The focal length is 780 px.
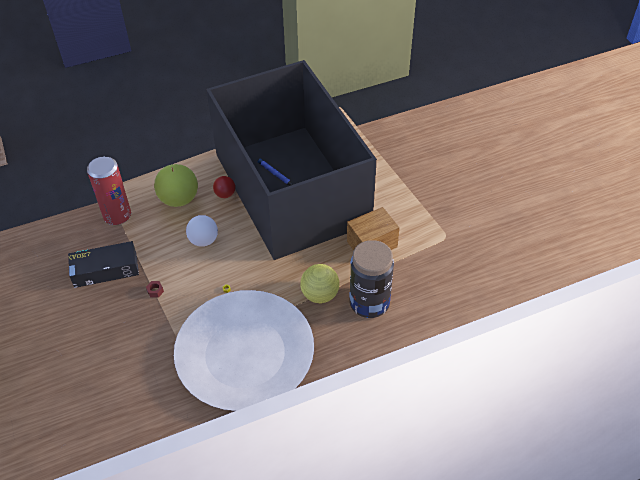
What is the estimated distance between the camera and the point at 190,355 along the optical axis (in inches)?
49.69

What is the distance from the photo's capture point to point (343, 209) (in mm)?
1382

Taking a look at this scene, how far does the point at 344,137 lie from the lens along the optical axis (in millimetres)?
1417

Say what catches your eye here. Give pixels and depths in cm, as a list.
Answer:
- jar (371, 279): 123.0 cm
- ball (224, 187): 146.7 cm

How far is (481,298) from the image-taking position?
4.409 ft

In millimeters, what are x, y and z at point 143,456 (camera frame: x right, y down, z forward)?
(-192, 236, 847)

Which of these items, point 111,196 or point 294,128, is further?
point 294,128

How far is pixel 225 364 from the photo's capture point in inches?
49.63

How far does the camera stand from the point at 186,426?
119.7cm

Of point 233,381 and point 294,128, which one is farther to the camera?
point 294,128

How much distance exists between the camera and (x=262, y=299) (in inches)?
52.17

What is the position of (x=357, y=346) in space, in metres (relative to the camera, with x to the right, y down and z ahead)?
(0.062, 0.176, 1.285)

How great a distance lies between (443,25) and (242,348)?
211.1cm

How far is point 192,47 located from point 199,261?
1.76 metres

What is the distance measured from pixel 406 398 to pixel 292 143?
2.426 ft

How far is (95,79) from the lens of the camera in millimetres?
2842

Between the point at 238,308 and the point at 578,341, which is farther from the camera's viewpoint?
the point at 238,308

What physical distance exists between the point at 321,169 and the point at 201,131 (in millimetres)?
1210
